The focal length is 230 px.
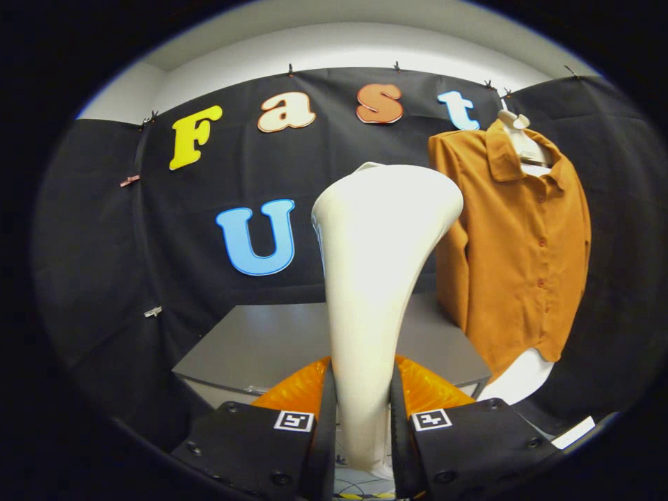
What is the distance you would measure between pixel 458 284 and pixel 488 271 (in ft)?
0.231

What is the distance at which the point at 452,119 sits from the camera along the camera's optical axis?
80.9cm

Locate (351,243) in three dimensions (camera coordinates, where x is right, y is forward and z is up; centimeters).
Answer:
(0.9, 12.3, 0.5)

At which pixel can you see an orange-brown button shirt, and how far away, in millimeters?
[518, 243], 343 millimeters

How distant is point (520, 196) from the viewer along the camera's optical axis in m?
0.323

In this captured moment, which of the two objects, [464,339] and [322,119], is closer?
[464,339]

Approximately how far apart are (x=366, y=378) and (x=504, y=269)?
1.329ft

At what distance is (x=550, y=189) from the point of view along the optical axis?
30.2 centimetres

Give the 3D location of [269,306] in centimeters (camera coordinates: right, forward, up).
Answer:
(-17.5, 57.6, -16.8)

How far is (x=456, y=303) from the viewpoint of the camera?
0.372 meters

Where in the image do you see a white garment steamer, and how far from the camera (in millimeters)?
(376, 278), 114 millimeters

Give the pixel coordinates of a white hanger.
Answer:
[522,136]

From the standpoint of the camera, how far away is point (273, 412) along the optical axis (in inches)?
2.56

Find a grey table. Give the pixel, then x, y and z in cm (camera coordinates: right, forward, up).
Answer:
(260, 345), at (-16.0, 42.2, -22.3)

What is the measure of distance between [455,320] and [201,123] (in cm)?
129.4

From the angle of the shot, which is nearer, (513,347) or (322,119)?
(513,347)

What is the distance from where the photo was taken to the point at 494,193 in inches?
13.15

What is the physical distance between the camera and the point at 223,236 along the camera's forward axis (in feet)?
2.968

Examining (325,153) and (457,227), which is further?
(325,153)

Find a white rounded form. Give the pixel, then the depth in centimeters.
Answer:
(522, 376), 30.6 centimeters

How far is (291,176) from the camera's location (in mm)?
872

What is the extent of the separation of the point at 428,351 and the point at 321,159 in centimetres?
85.0
